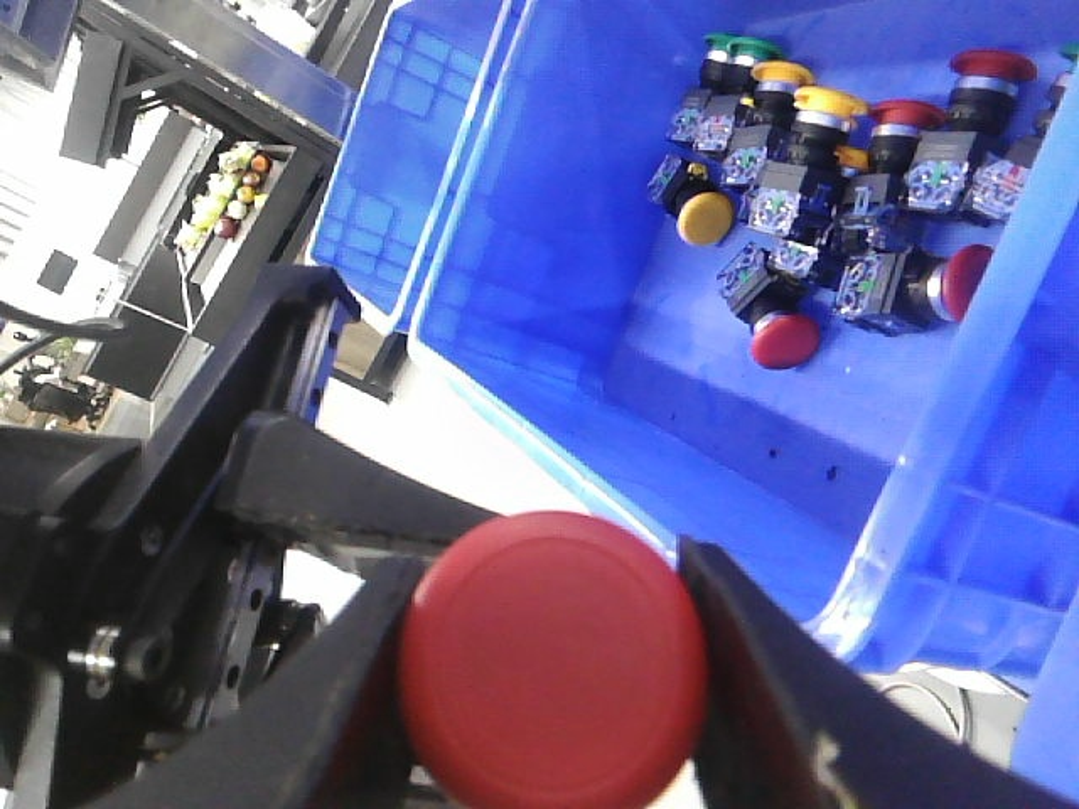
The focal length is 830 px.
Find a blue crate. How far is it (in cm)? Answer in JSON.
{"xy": [429, 85], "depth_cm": 93.6}
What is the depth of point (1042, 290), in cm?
20.5
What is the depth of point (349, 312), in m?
0.201
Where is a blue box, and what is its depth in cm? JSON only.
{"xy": [894, 492], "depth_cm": 21.8}
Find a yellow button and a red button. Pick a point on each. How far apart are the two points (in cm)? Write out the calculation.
Yellow button: at (705, 218), depth: about 56.1 cm
Red button: at (557, 669), depth: about 9.2 cm
Gap in the image plane: about 18.3 cm
Depth gap = 56.1 - 9.2 = 46.9 cm
Straight-line distance = sqrt(gap in the image plane^2 + depth gap^2) = sqrt(18.3^2 + 46.9^2) = 50.3 cm
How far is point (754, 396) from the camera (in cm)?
50.3
